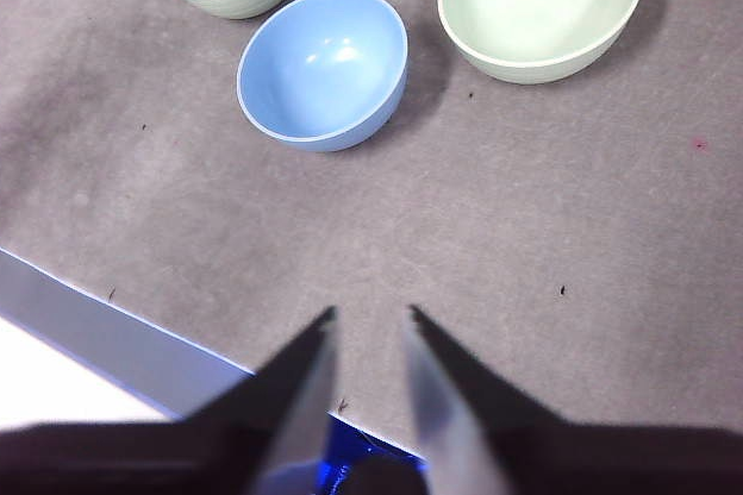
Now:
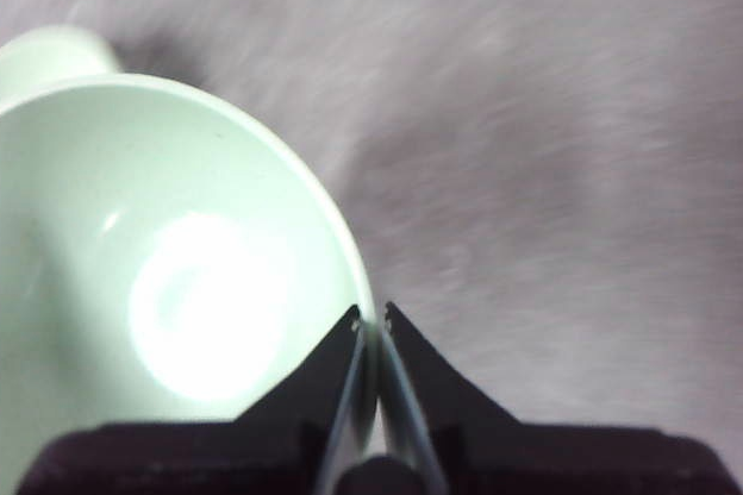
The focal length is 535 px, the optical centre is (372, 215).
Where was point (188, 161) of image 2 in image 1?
out of view
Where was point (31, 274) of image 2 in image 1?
out of view
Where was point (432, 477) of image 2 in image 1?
on the gripper
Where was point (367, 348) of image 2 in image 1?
on the gripper
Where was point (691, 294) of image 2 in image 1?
[654, 54]
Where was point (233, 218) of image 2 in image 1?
out of view
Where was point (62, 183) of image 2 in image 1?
out of view
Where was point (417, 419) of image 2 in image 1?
on the gripper
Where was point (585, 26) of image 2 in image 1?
out of view
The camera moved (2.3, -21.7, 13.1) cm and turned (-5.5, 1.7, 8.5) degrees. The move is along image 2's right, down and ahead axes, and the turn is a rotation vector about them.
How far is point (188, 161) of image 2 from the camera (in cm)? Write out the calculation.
In image 1: out of view, so can't triangulate
Estimated depth: about 16.4 cm
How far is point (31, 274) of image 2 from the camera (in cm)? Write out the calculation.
In image 1: out of view, so can't triangulate
Estimated depth: about 16.9 cm
